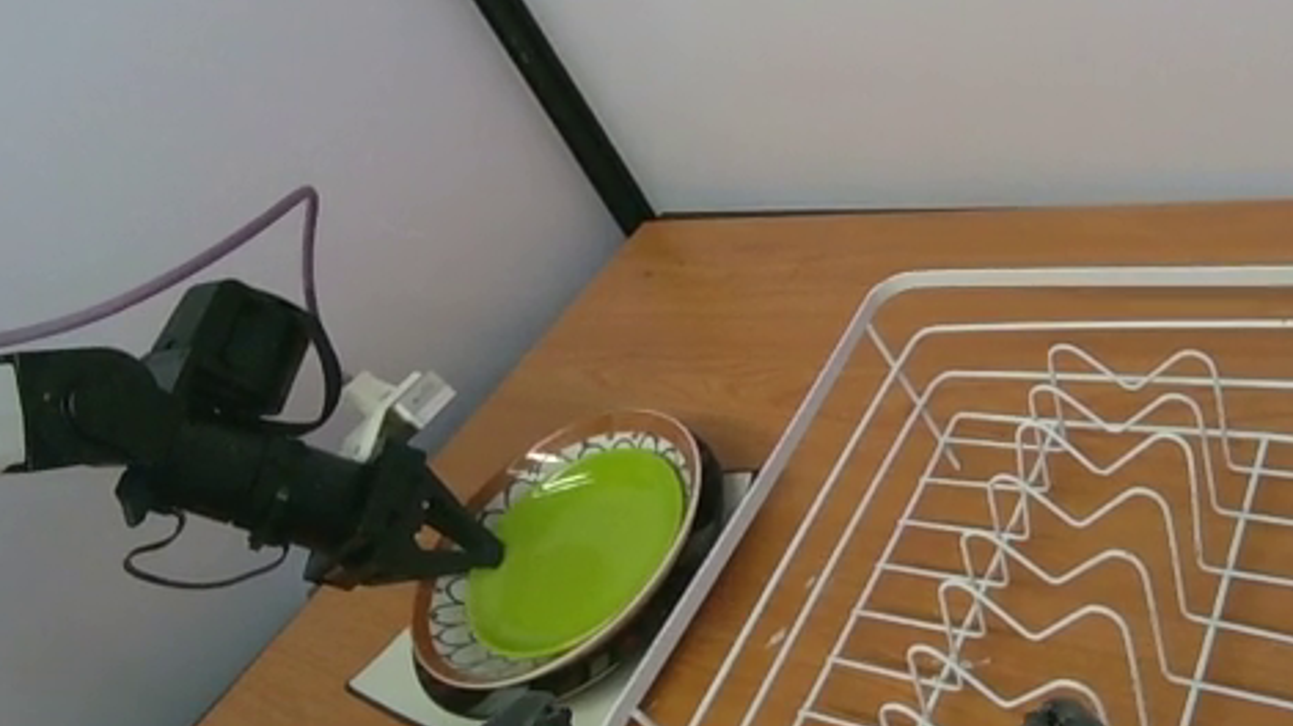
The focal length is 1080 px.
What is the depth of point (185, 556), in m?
0.83
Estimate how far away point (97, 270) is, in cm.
77.0
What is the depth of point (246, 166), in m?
0.84
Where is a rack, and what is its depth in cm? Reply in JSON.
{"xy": [1214, 501], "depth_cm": 52.9}
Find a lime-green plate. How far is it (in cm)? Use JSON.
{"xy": [592, 534], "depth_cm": 68.1}
